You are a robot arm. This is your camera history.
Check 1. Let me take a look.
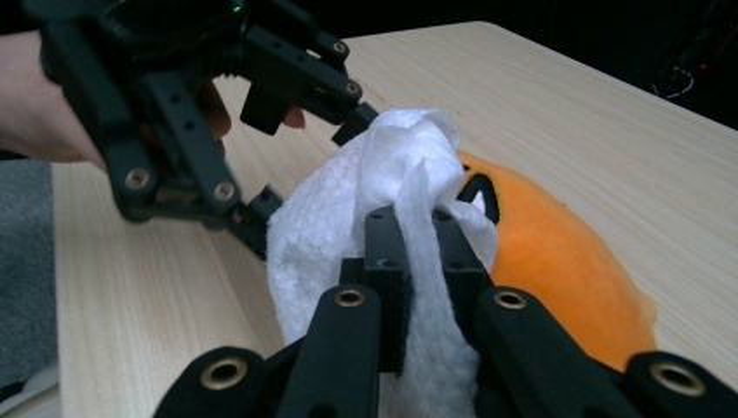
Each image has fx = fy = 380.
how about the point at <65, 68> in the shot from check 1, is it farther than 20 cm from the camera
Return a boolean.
false
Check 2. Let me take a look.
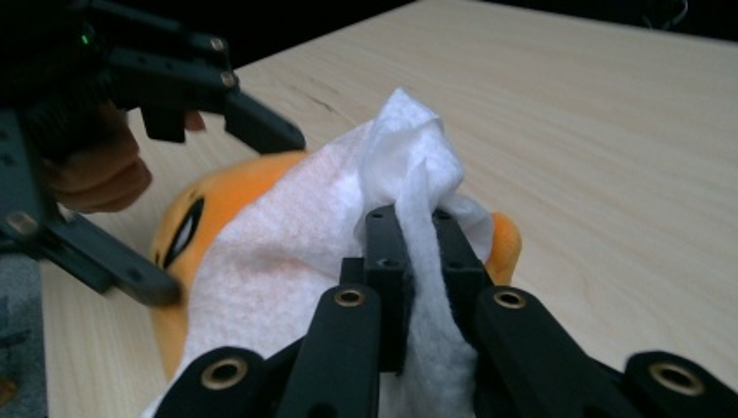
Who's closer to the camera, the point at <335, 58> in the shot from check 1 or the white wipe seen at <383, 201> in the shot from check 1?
the white wipe seen at <383, 201> in the shot from check 1
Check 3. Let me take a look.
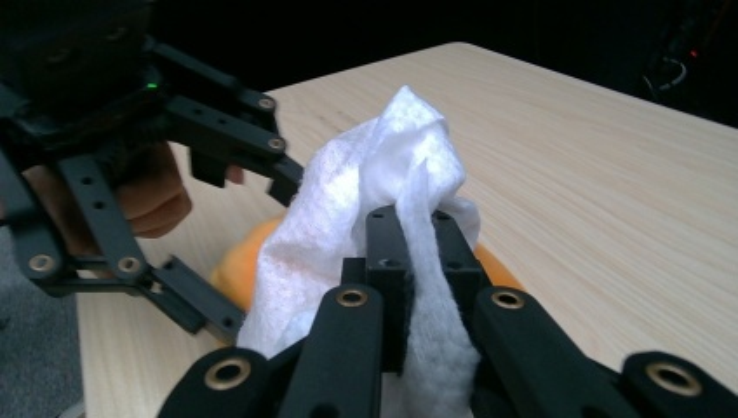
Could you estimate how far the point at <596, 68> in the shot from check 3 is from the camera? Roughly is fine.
144 cm
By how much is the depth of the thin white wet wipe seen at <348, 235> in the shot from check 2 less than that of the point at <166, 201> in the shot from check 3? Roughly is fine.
8 cm
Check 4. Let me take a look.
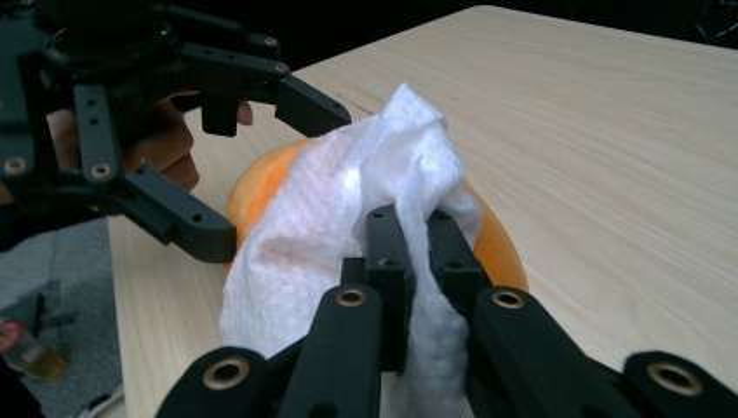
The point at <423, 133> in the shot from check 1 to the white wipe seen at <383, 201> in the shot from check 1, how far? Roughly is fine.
3 cm
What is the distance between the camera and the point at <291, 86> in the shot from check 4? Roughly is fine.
18 cm
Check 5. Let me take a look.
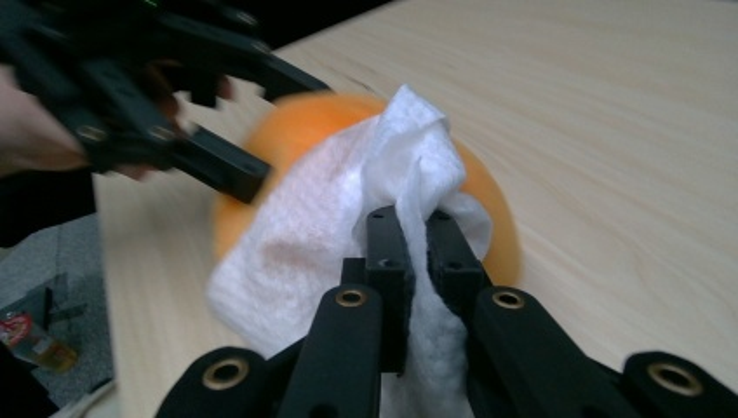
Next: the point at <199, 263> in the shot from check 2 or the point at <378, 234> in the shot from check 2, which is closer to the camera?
the point at <378, 234> in the shot from check 2
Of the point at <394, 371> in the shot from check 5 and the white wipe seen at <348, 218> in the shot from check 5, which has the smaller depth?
the point at <394, 371> in the shot from check 5
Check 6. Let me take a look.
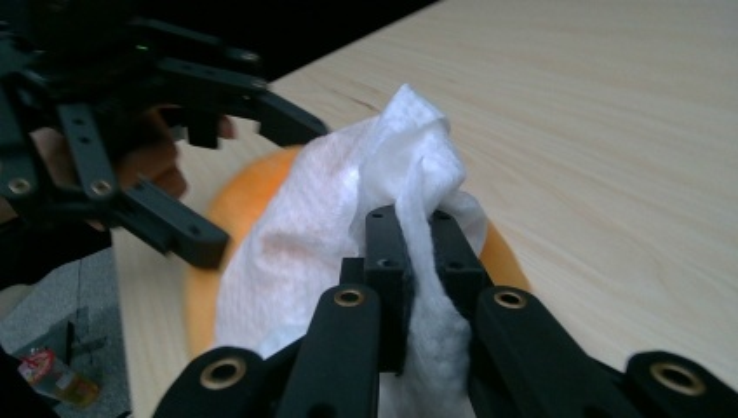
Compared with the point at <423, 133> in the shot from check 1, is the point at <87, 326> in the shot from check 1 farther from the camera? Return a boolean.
true
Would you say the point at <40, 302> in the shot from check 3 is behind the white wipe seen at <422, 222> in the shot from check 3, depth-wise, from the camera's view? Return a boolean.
true
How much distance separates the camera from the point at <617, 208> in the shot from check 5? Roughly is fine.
21 cm
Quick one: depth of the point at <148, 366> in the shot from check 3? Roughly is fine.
22 cm
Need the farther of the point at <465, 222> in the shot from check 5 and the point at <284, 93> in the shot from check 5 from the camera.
the point at <284, 93> in the shot from check 5
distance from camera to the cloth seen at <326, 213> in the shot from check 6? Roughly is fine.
11 cm
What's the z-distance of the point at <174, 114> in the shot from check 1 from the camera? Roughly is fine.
11 cm
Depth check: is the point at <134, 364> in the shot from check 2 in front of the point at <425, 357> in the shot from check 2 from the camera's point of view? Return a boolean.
false
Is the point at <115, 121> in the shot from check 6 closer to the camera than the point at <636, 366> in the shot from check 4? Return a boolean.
false
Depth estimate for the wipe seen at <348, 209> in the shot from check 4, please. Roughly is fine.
10 cm
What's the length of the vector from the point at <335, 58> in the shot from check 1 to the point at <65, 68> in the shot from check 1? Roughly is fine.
10 cm
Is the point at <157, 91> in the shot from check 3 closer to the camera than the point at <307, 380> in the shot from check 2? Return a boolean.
false
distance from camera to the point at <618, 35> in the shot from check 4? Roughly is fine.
45 cm
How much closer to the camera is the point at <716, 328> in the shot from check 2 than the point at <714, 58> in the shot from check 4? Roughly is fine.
20 cm
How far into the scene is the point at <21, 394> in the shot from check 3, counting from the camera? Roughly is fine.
89 cm
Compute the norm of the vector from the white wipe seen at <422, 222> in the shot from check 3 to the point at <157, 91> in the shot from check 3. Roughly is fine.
13 cm
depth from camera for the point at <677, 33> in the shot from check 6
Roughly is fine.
34 cm
